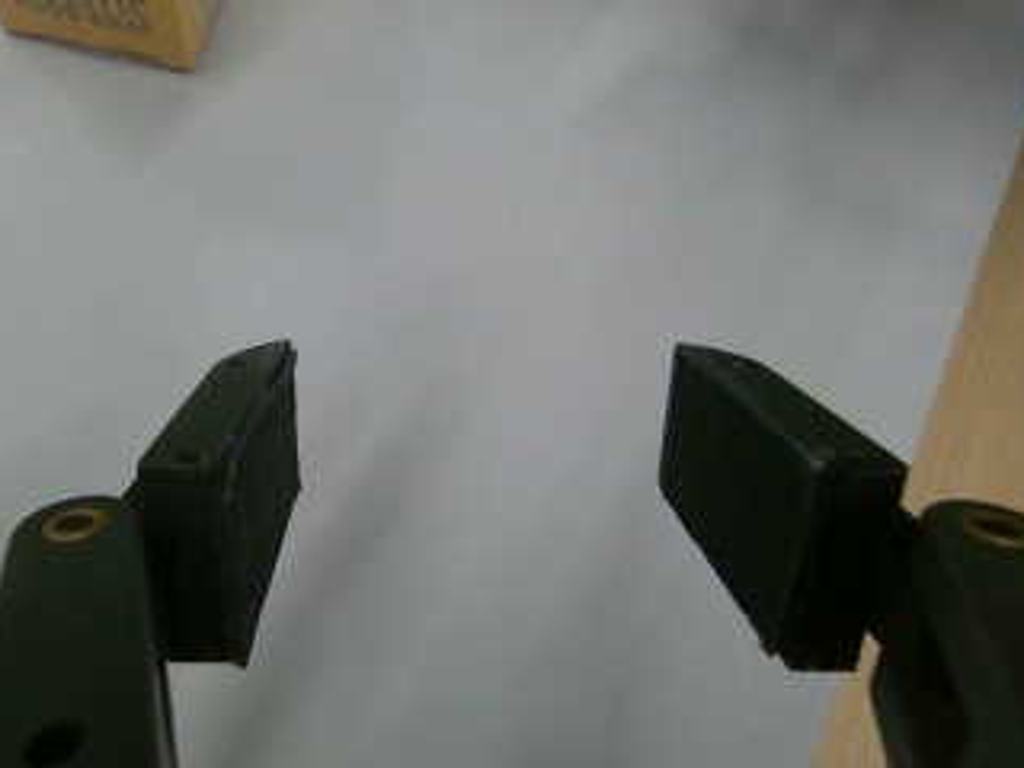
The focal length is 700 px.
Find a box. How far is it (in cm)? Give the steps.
Pixel: (155, 30)
Edge pixels: (14, 35), (206, 35)
Apparent size = 206 - 14 = 192 px
Real size: about 5.1 cm
Depth = focal length * real size / apparent size = 700 * 5.1 / 192 = 18.6 cm
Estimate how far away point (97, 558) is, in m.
0.06
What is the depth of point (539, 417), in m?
0.17
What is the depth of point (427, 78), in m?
0.20
